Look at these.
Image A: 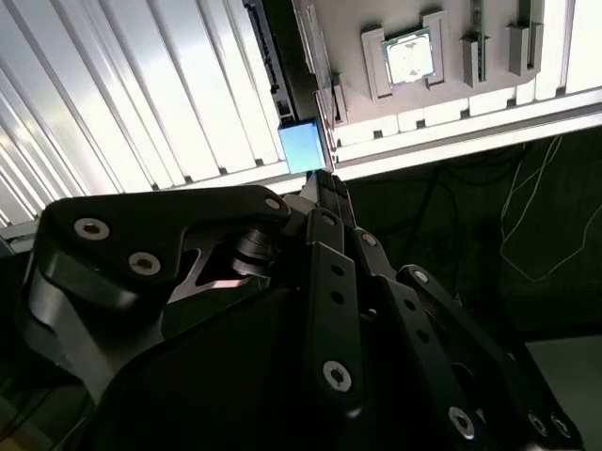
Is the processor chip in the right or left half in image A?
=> right
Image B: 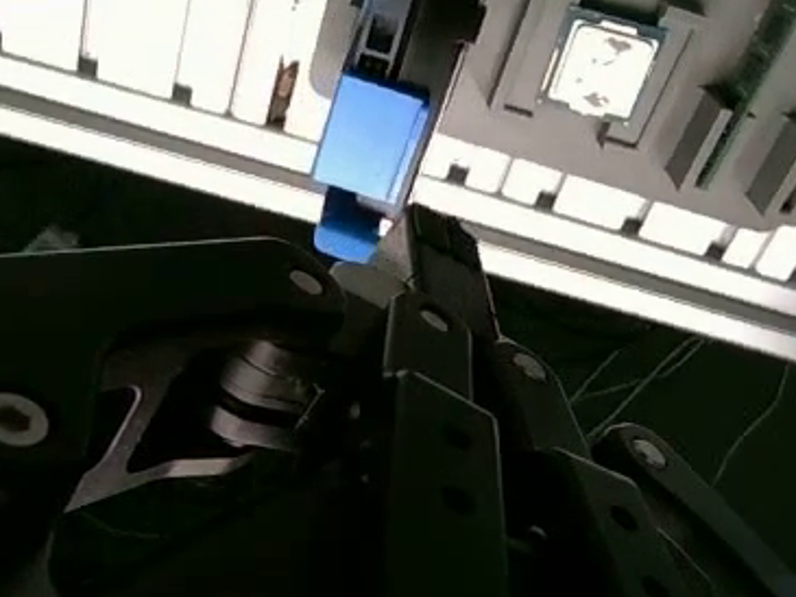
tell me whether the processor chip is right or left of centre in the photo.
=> right
